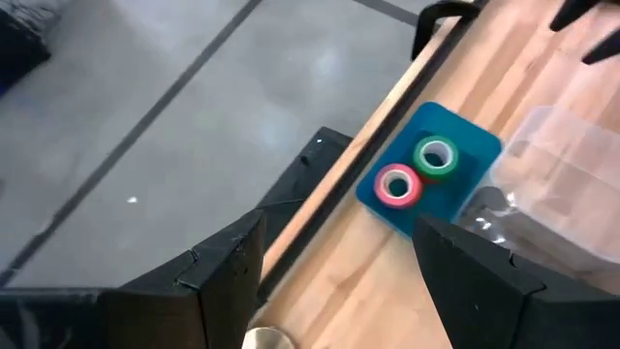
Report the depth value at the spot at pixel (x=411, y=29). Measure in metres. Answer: about 1.631 meters
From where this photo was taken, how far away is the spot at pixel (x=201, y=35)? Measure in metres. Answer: about 1.893 meters
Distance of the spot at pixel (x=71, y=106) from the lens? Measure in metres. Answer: about 1.905 meters
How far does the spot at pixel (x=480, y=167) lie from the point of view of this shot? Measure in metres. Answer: about 0.470 meters
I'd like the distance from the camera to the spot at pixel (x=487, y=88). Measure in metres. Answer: about 0.522 meters
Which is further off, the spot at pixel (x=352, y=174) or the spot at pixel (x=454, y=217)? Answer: the spot at pixel (x=352, y=174)
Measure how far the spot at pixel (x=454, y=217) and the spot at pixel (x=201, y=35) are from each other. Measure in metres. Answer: about 1.946 meters
